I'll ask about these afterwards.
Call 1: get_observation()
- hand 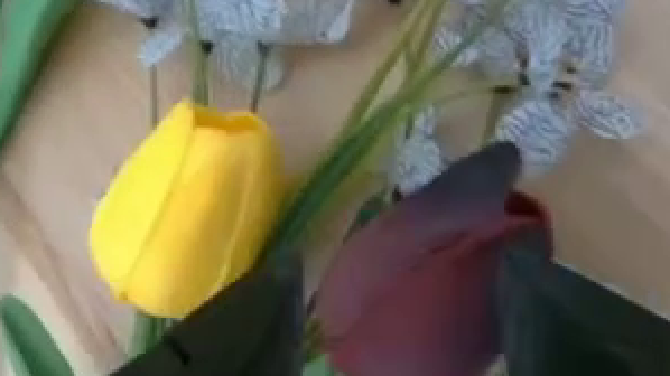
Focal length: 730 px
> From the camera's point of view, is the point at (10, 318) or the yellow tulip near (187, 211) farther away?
The point at (10, 318)
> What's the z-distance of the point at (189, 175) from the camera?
Approximately 14.0 centimeters
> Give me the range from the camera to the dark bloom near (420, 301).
Approximately 11.8 centimeters
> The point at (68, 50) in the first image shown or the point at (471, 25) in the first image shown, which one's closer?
The point at (471, 25) in the first image shown
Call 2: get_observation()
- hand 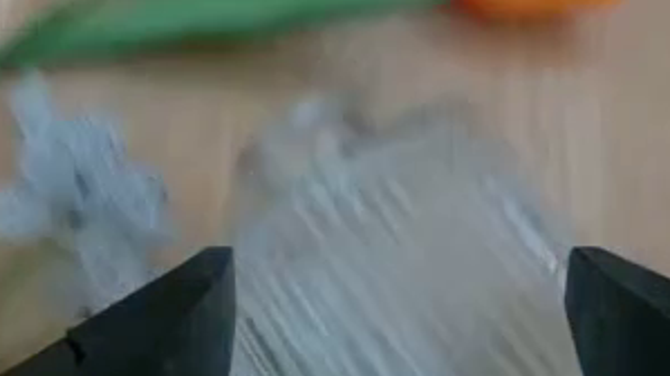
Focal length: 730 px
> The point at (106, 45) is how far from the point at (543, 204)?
Approximately 11.1 centimeters
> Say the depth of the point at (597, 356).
Approximately 9.7 centimeters
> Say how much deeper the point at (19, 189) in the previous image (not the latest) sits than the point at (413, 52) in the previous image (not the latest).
Approximately 4.4 centimeters
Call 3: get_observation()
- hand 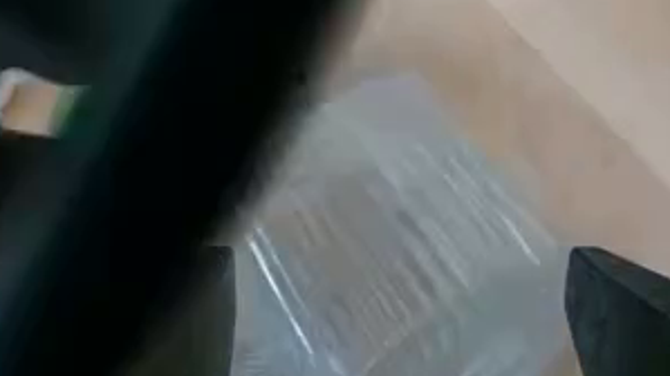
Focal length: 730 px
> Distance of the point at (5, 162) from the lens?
Approximately 15.1 centimeters
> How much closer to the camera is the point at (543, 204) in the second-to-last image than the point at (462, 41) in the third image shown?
3.5 centimeters
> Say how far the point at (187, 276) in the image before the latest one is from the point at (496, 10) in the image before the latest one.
Approximately 11.7 centimeters
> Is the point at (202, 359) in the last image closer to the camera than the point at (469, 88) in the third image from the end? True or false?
True
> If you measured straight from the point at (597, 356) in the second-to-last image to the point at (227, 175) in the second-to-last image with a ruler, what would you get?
Approximately 9.8 centimeters
